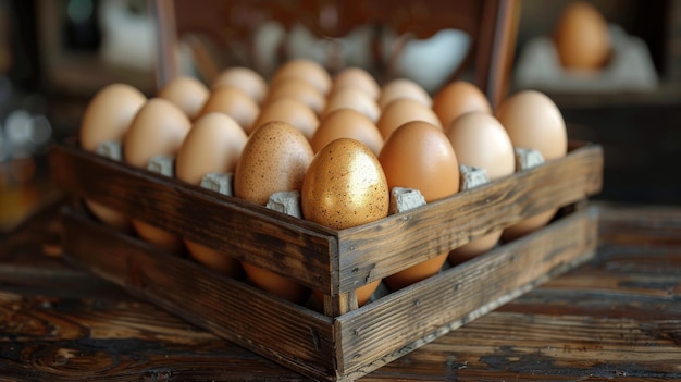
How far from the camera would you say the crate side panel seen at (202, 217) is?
It's roughly 26.5 inches from the lens.
